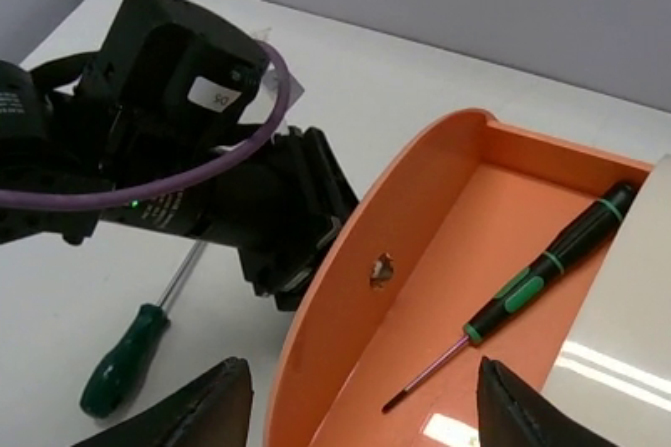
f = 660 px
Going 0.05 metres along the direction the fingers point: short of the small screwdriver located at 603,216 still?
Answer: yes
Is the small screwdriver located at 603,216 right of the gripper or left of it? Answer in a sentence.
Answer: From the hand's current position, the small screwdriver located at 603,216 is to the right.
